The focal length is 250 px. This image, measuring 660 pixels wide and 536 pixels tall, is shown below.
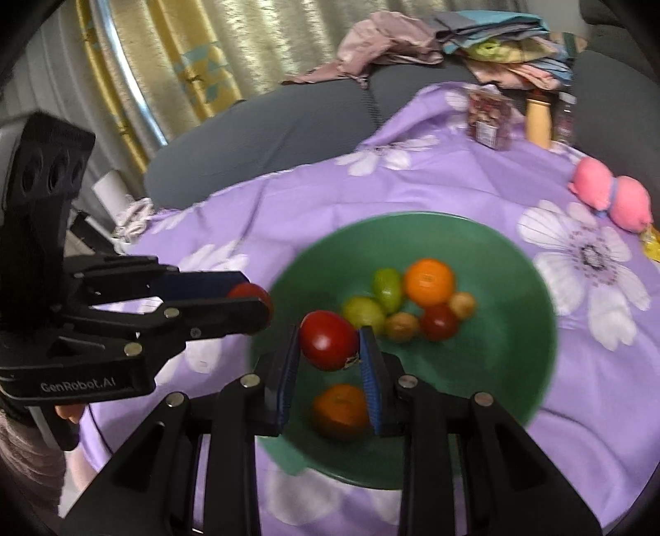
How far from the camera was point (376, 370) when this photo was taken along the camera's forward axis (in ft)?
0.280

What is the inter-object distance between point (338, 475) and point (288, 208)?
0.404 meters

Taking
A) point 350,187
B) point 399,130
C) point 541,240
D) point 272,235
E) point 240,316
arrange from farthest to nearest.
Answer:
point 399,130, point 350,187, point 272,235, point 541,240, point 240,316

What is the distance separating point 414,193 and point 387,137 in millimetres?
269

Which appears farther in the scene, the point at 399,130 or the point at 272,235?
the point at 399,130

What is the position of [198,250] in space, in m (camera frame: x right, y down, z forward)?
(-0.240, -0.036, 0.413)

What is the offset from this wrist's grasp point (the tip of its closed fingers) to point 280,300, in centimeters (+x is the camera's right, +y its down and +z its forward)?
(-4.1, -1.2, 6.8)

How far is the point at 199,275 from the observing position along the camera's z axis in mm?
128

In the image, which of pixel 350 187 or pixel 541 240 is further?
pixel 350 187

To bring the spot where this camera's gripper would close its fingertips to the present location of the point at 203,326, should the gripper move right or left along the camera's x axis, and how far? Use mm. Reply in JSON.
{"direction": "left", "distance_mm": 55}

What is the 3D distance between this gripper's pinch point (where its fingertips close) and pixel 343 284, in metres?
0.115

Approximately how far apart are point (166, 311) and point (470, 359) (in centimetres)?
20.7

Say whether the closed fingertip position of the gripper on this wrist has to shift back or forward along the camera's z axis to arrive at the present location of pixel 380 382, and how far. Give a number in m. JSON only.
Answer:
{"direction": "back", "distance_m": 0.050}

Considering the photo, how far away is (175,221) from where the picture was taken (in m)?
0.587

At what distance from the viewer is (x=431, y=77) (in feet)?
1.402

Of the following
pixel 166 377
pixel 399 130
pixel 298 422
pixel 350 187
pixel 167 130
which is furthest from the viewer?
pixel 167 130

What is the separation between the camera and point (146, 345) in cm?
6.8

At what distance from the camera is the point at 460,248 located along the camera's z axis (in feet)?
0.642

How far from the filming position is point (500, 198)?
26.2cm

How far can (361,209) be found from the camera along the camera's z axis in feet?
1.103

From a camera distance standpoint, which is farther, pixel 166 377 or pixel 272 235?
pixel 272 235

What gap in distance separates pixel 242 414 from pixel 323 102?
0.633 metres

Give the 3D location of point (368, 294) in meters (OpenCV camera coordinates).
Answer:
(0.037, 0.024, 0.247)

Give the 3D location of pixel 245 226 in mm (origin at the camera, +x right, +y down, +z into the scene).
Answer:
(-149, -75, 415)

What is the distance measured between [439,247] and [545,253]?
154 mm

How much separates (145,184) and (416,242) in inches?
34.97

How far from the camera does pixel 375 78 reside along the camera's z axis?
47.3 centimetres
